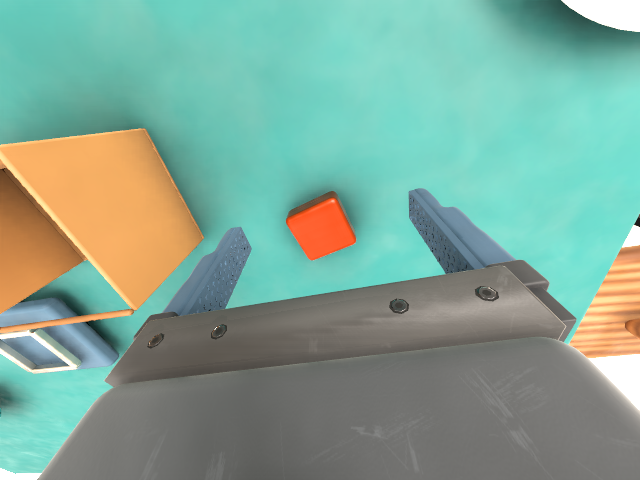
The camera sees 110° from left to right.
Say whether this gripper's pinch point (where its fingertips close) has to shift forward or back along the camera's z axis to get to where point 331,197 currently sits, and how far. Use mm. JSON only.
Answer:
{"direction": "forward", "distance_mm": 26}

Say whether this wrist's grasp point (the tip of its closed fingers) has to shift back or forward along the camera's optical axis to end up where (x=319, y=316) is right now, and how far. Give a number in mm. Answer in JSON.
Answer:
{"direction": "back", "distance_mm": 91}

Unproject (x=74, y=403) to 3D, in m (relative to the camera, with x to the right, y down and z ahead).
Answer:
(-0.445, 0.296, 0.409)

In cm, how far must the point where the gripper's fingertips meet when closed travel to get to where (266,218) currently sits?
7.9

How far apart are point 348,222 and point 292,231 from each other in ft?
0.156

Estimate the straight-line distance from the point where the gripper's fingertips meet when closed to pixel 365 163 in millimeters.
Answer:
68

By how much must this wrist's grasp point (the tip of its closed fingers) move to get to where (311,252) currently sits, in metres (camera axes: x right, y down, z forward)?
(-0.010, 0.023, 0.047)

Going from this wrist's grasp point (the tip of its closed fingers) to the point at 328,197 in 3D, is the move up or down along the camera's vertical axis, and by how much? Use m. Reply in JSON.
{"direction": "up", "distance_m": 0.022}

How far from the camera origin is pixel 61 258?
0.719 feet

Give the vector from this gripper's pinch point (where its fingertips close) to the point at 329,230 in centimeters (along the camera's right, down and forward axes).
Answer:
(0.6, 0.4, 3.6)

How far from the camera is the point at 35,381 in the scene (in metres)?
0.374

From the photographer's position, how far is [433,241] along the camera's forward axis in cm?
11.2

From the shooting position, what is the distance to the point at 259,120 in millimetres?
170

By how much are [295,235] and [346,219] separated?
45 mm

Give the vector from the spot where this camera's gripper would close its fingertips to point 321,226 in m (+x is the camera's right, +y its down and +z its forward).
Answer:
(-0.001, 0.001, 0.034)

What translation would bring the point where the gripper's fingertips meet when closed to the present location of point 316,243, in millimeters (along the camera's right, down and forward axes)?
(-5, 15, 43)

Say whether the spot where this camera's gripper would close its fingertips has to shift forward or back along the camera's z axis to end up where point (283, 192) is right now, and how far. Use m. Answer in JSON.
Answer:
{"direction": "forward", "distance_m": 0.045}

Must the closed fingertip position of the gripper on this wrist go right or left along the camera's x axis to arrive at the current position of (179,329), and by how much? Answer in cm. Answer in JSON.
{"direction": "left", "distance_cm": 4.5}

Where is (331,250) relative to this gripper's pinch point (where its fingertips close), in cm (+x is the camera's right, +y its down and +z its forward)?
(0.8, 2.1, 4.6)

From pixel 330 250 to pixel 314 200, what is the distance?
45 mm
